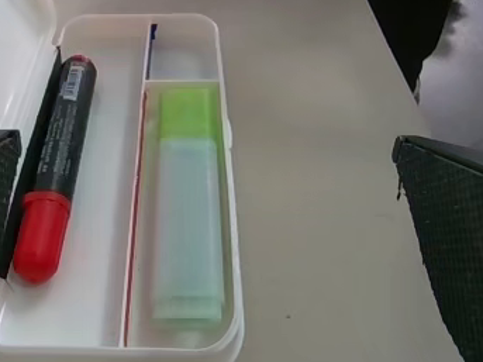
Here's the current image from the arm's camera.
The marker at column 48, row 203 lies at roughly 21.0 centimeters from the camera.
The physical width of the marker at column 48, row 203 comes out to 1.6 centimeters.
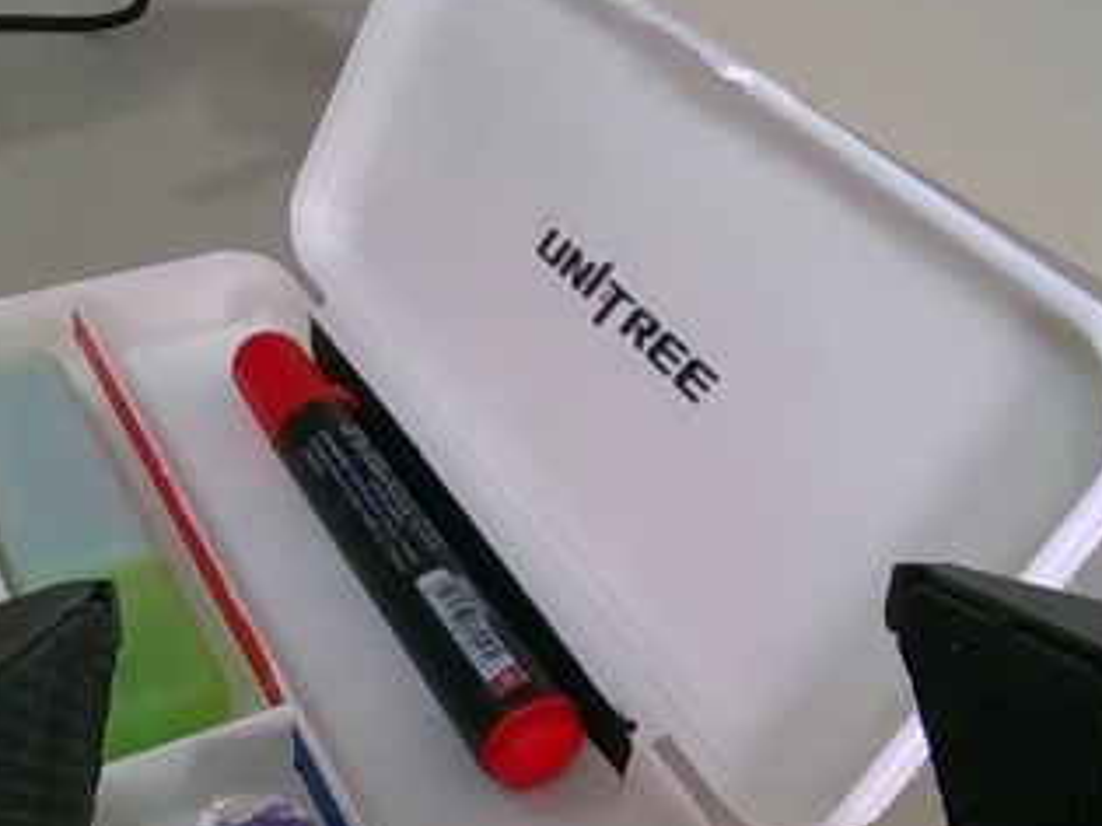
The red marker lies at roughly 22.5 centimeters from the camera.
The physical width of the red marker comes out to 1.7 centimeters.
